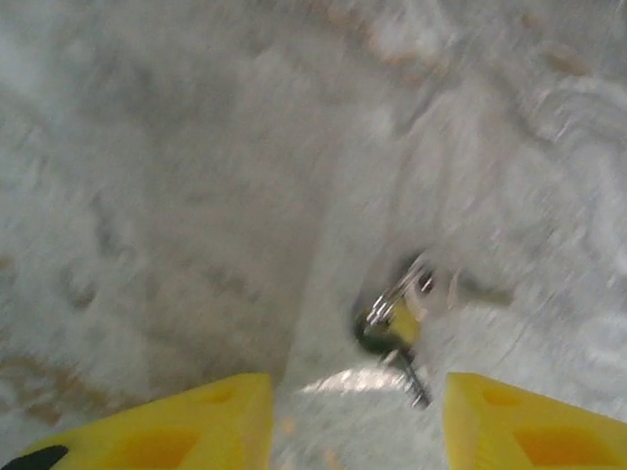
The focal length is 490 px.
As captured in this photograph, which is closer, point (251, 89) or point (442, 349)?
point (251, 89)

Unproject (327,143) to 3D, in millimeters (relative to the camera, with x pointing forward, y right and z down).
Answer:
(90, 3, -17)

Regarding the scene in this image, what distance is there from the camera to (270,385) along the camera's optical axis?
0.306 feet

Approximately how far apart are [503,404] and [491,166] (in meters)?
0.05

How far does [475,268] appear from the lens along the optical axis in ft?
0.35

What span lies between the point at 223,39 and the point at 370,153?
0.03 meters

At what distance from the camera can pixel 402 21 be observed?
0.09 metres

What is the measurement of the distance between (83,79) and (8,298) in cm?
3.6

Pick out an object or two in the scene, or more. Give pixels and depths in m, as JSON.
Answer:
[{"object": "small key", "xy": [393, 324], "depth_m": 0.103}]

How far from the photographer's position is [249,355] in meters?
0.10

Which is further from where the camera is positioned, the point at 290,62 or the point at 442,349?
the point at 442,349

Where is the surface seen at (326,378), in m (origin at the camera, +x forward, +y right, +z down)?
(0.101, 0.003, 0.029)

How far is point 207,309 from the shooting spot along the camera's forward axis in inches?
3.56

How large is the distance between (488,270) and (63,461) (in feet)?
0.28

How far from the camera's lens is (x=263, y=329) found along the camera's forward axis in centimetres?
9.4

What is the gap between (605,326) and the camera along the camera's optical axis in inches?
4.89

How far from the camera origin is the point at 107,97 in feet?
0.26
